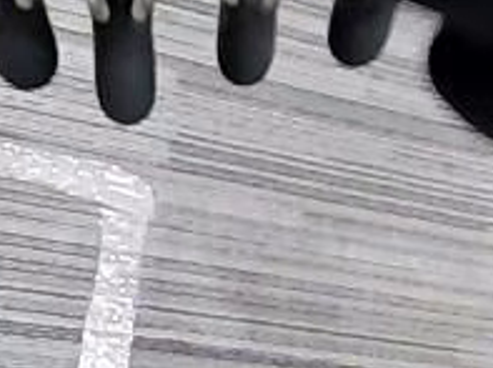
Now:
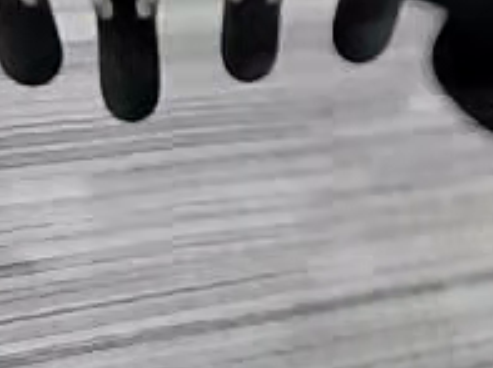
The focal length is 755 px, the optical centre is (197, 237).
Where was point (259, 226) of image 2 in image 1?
[426, 297]
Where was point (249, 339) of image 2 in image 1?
out of view
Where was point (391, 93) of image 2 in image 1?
out of view
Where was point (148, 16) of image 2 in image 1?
on the gripper
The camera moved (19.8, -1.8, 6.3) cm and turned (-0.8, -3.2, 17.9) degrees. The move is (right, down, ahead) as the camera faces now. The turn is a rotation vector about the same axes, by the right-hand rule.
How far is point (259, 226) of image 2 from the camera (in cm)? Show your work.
Match in image 1: (426, 297)
Lens distortion: small
Without the rotation = (426, 297) rotated by (0.8, 3.2, -17.9) degrees = (478, 206)
Shift in x = 478 − 259 = 219 px
Pixels from centre = 478 − 197 = 281 px
Depth = (focal length × move right − pixels from centre × move ahead) ÷ shift = (755 × 19.8 − 281 × 6.3) ÷ 219 = (14949 − 1770.3) ÷ 219 = 13178.7 ÷ 219 = 60.2 cm
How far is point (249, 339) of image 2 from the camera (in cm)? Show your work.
Match in image 1: out of view, so can't triangulate
Depth ≈ 58.4 cm
